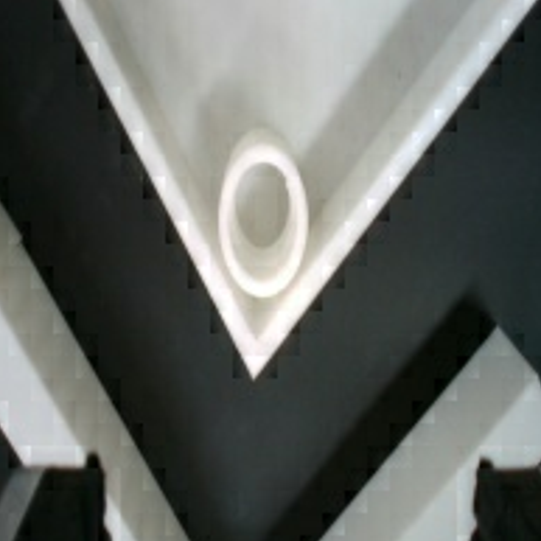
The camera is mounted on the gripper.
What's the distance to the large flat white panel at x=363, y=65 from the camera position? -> 179 mm
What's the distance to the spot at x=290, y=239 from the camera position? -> 166 mm
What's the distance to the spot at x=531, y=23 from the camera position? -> 183 mm
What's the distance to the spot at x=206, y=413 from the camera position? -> 203 mm
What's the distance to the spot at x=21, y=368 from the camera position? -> 164 mm
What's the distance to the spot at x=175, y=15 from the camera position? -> 171 mm
